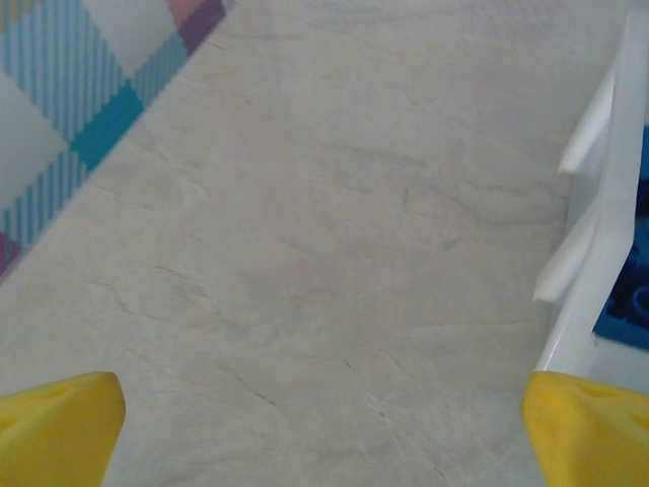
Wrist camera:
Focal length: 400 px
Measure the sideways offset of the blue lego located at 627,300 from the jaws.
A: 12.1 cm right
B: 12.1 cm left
A
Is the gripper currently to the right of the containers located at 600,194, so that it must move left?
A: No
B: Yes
A
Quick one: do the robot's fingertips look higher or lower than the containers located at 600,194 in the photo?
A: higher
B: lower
B
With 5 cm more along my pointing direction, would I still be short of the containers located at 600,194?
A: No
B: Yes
B
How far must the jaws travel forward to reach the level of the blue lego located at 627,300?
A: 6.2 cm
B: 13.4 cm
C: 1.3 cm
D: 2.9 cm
A
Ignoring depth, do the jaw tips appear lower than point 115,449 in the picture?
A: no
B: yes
A
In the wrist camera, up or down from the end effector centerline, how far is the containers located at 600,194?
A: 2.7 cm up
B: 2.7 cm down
A
